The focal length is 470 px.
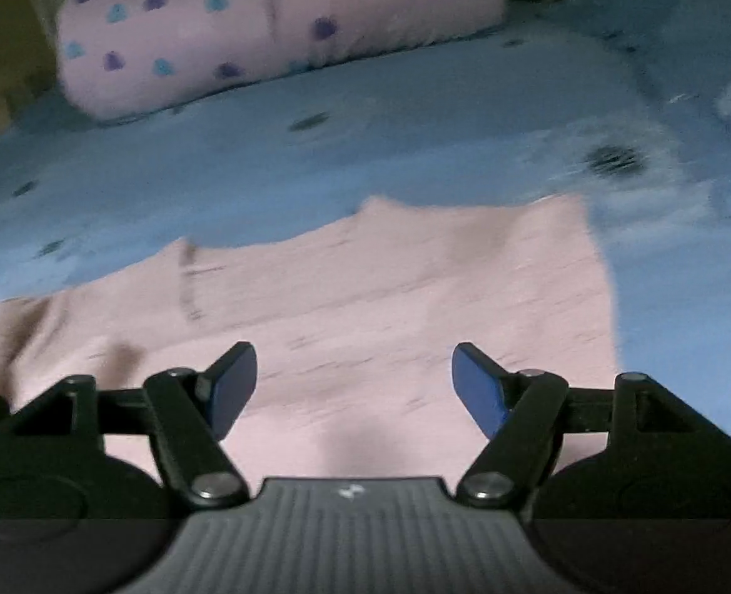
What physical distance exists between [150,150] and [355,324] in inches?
21.38

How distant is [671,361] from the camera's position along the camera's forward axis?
190 mm

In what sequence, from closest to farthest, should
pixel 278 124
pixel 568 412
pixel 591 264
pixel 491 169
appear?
pixel 568 412
pixel 591 264
pixel 491 169
pixel 278 124

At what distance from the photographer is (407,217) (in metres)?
0.314

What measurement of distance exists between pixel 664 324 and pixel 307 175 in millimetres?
314

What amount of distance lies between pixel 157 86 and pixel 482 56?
560mm

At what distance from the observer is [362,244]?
307 mm

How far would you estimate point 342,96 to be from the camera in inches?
23.32

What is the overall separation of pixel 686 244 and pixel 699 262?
17mm

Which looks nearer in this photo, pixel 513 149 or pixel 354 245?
pixel 354 245

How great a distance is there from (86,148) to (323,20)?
0.522 meters

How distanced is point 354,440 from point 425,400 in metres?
0.037

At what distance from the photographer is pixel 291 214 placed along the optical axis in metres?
0.370

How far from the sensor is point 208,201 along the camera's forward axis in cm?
43.0

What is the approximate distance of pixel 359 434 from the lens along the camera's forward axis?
0.209 meters

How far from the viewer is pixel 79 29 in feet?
2.083

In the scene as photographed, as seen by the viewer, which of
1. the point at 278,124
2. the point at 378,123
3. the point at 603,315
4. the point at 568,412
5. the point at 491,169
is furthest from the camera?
the point at 278,124

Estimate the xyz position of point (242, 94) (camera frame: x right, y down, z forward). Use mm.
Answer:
(-209, -339, 711)

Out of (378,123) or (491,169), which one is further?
(378,123)

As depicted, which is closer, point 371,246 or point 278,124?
point 371,246

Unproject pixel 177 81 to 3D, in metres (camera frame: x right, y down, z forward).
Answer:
(-0.330, -0.370, 0.702)

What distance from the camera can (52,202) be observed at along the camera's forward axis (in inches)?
22.93

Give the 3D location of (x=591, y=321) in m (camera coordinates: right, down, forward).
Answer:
(0.108, 0.014, 0.205)
